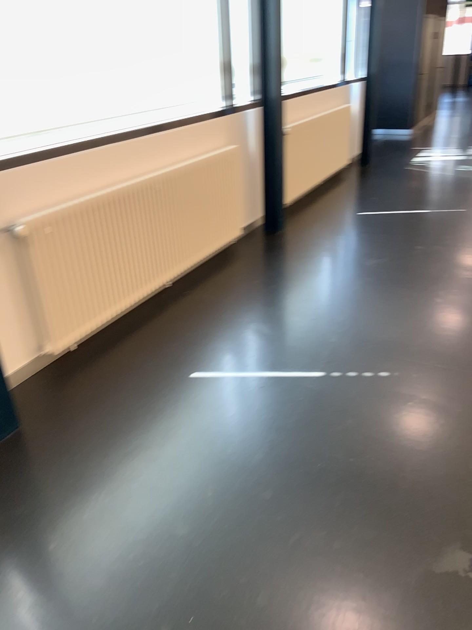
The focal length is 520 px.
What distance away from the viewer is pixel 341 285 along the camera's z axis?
12.2ft

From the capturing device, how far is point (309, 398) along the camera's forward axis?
2.54 metres

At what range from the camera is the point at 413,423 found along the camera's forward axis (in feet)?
7.67

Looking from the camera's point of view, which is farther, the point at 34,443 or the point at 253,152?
the point at 253,152

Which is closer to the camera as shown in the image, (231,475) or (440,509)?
(440,509)

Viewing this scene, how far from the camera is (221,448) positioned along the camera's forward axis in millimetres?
2246

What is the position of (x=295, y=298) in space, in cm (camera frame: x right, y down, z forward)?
(41, -7, 357)

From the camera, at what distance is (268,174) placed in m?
4.79

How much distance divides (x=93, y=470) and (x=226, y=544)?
0.67 meters

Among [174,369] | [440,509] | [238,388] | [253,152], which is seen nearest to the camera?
[440,509]

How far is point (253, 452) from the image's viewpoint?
2209mm

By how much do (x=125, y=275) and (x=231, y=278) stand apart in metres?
0.91

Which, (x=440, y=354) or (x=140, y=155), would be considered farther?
(x=140, y=155)

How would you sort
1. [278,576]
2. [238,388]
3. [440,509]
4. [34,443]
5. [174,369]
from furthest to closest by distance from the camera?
[174,369] → [238,388] → [34,443] → [440,509] → [278,576]

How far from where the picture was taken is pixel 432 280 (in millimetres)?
3732

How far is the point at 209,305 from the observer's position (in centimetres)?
353

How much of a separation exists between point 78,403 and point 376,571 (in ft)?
5.13

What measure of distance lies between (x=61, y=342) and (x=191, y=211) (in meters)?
1.48

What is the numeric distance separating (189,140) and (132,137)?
67cm

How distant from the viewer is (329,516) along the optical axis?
1.89 meters

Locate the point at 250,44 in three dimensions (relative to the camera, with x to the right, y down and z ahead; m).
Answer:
(0.13, -2.19, 4.35)

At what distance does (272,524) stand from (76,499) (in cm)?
76

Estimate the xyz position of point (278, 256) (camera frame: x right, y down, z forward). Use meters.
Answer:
(0.35, -0.43, 4.33)
